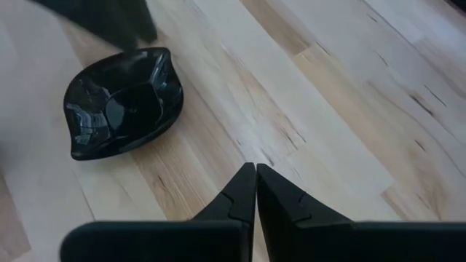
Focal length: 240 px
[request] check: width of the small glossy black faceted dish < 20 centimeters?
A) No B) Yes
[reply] B
